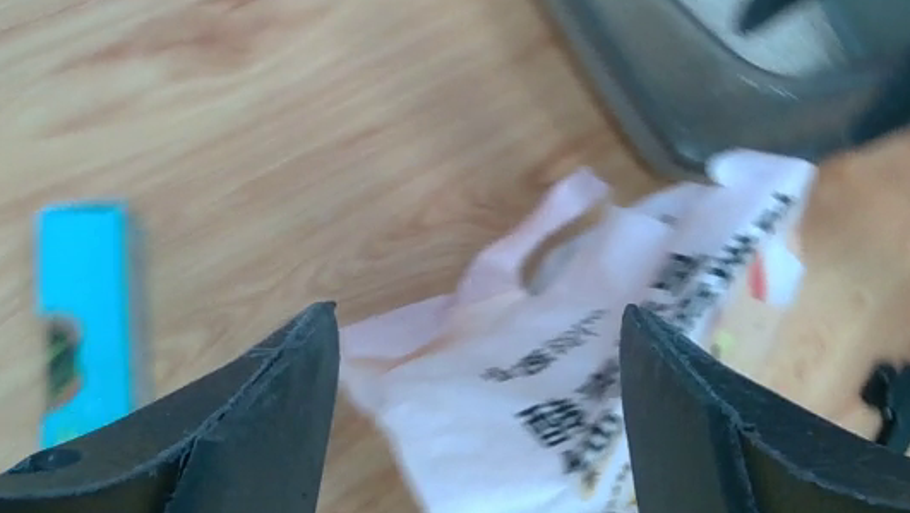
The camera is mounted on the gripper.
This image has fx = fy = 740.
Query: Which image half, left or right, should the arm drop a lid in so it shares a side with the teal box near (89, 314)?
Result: left
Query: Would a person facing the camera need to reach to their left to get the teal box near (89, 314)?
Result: no
